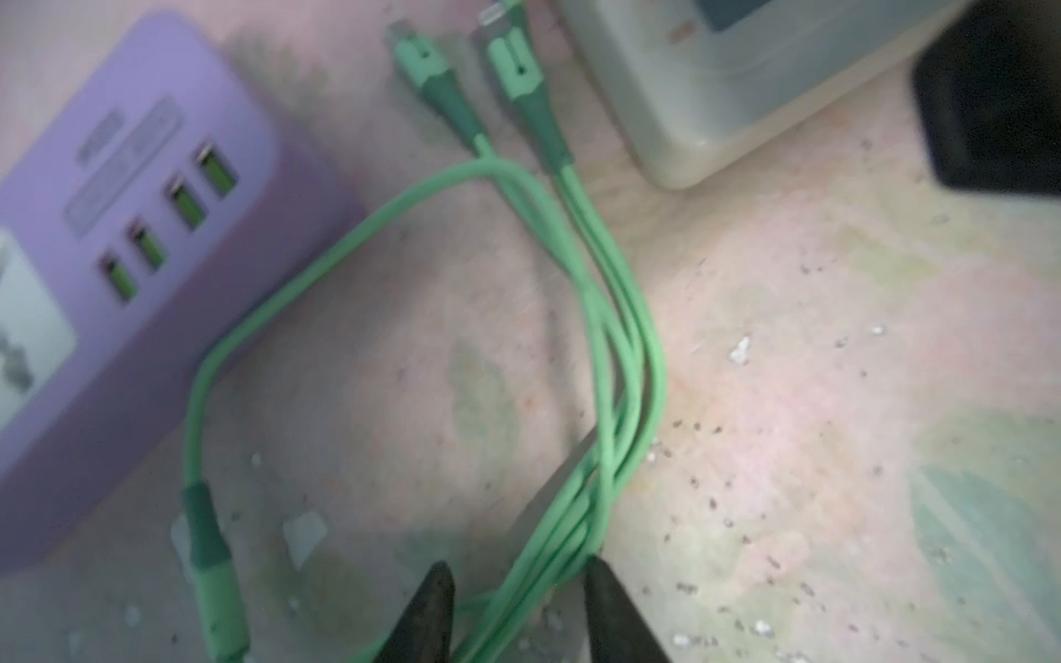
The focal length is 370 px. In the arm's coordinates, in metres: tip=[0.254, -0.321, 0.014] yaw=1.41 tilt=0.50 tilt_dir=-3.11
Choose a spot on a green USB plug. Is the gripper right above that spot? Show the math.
Green USB plug: pixel (421, 61)
Spot straight below the gripper: (519, 565)
Gap right in the image ≈ -0.025 m
Gap up in the image ≈ 0.125 m
Image right, in the arm's axes = (cos(yaw), sin(yaw)) = (cos(1.41), sin(1.41)) = (0.160, 0.987)
Image up, in the arm's axes = (-sin(yaw), cos(yaw)) = (-0.987, 0.160)
Move = gap right × image right + gap up × image up = -0.025 × (0.160, 0.987) + 0.125 × (-0.987, 0.160) = (-0.127, -0.005) m
Goal = tip + move = (0.254, -0.321) + (-0.127, -0.005) = (0.127, -0.326) m
Length of the move = √((-0.127)² + (-0.005)²) = 0.127 m
Lined up (within 0.02 m)? 0.127 ≥ 0.02, so no
